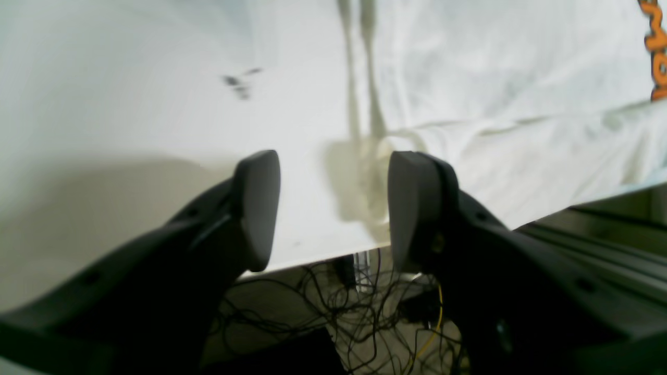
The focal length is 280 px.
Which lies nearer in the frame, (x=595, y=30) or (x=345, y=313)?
(x=595, y=30)

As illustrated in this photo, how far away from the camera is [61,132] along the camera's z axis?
4.85 inches

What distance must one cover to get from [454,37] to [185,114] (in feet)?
0.51

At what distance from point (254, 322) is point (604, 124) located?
0.98 metres

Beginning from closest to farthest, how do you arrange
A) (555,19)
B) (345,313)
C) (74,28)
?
(74,28) → (555,19) → (345,313)

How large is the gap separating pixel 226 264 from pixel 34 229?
115 mm

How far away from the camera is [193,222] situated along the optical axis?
74mm

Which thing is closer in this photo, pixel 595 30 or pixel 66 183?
pixel 66 183

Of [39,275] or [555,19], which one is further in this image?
[555,19]

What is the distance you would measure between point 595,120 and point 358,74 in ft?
0.63

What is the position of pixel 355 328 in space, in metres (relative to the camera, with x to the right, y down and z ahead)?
(0.057, 0.493, 1.009)

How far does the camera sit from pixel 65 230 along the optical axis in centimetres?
12.9

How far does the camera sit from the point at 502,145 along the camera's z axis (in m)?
0.19

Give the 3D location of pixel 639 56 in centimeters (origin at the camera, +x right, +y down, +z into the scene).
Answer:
(23.3, -10.4, 21.4)

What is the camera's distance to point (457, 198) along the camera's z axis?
8.3cm

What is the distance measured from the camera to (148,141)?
13.2 cm

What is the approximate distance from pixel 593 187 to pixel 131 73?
31.5 centimetres

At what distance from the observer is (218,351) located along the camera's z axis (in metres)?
0.91

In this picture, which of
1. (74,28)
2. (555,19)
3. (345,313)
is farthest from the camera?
(345,313)

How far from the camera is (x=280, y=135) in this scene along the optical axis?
0.479 feet

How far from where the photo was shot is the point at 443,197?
0.08 m

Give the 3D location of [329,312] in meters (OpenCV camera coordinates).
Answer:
(-0.035, 0.421, 0.977)

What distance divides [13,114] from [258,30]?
0.366 feet
